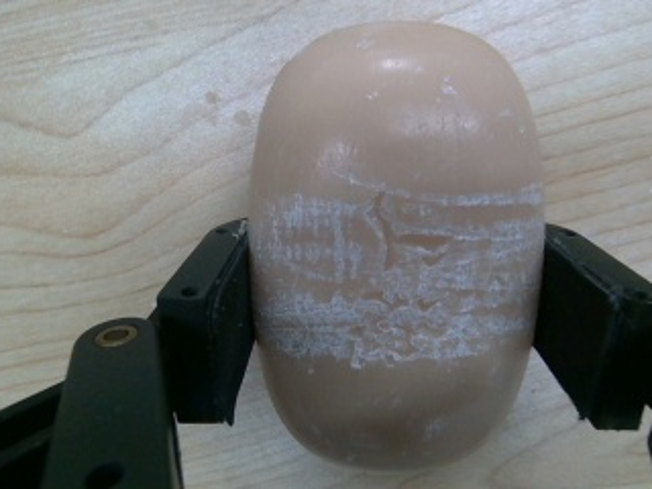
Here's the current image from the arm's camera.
<question>Is the camera more than 20 centimeters away from the surface at (536, 424)?</question>
<answer>no</answer>
<question>Is the camera more than 3 centimeters away from the surface at (422, 422)?</question>
<answer>yes</answer>
<question>Is the camera more than 18 centimeters away from the surface at (139, 121)?</question>
<answer>no</answer>
<question>Is the camera more than 15 centimeters away from the surface at (430, 104)?</question>
<answer>no</answer>
<question>Is the camera more than 4.4 centimeters away from the surface at (443, 261)?</question>
<answer>yes</answer>
<question>Is the camera more than 20 centimeters away from the surface at (650, 170)?</question>
<answer>no</answer>
